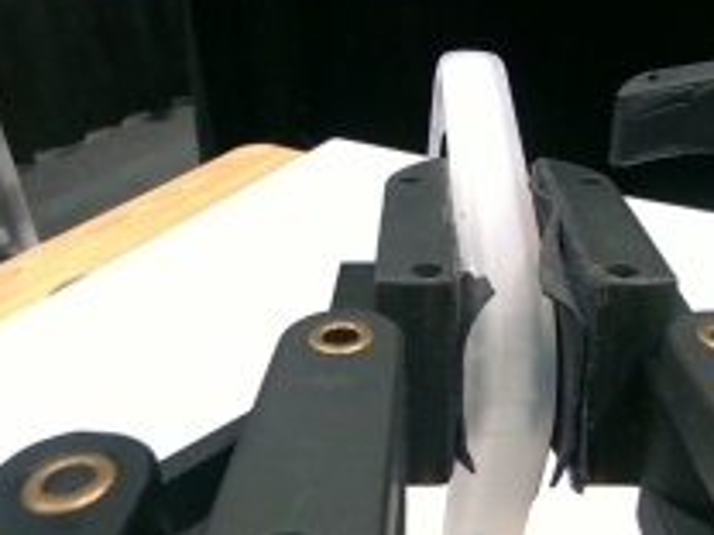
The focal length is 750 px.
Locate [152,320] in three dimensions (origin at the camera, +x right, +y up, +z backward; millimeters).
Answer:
(-112, -29, -429)

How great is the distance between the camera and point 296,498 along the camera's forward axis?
0.047m

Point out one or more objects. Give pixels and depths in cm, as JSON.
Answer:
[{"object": "case", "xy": [489, 358], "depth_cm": 7.6}]

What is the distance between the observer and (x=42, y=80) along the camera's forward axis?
2268 mm

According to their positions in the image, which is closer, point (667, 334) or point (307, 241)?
point (667, 334)

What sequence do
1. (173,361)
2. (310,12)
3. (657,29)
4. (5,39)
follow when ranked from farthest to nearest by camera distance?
(5,39)
(310,12)
(657,29)
(173,361)

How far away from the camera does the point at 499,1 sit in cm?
110.3

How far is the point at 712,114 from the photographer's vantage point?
0.186 m

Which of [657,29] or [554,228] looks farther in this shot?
[657,29]

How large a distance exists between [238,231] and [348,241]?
3.02 inches

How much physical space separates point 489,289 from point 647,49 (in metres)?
0.999

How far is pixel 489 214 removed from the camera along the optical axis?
0.280 ft

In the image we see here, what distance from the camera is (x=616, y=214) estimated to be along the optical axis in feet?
0.251

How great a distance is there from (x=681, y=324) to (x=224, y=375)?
0.337 meters

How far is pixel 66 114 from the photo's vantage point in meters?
2.364

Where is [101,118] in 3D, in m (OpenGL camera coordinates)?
(-0.799, 0.474, -2.453)

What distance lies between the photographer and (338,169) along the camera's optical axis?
591 millimetres

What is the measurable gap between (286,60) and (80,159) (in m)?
1.175
